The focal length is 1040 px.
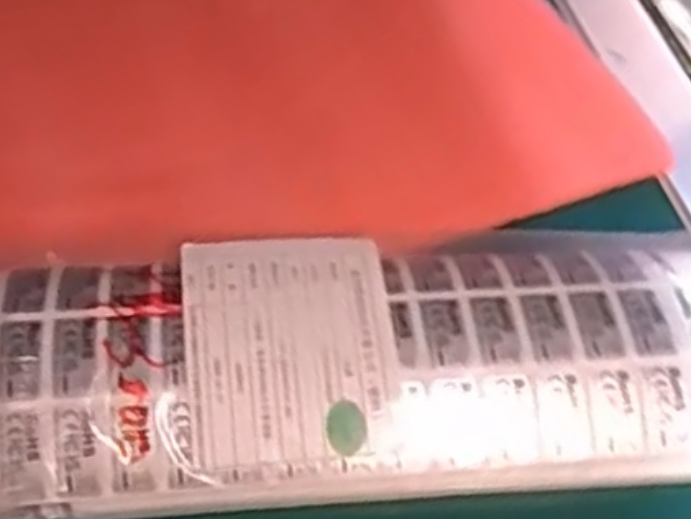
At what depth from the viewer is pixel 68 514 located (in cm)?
35.7

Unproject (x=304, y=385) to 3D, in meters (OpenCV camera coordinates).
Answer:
(-0.015, 0.045, 0.366)

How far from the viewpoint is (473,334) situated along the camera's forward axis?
38.2cm

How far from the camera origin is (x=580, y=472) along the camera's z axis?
368mm

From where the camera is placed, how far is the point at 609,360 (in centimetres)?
37.9

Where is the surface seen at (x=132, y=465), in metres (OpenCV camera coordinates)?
(-0.074, 0.071, 0.355)

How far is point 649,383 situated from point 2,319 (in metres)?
0.234

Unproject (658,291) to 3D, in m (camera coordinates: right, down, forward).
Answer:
(0.120, 0.013, 0.400)

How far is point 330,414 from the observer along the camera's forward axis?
1.181 ft

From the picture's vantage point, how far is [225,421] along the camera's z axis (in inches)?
14.14

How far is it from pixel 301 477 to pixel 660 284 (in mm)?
158

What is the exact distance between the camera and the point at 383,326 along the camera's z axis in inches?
15.04

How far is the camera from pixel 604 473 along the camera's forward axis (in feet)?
1.208

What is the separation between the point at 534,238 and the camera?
43.2 centimetres

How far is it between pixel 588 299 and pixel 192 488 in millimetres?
163

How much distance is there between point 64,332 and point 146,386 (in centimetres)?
3.7

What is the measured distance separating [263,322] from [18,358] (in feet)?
0.287
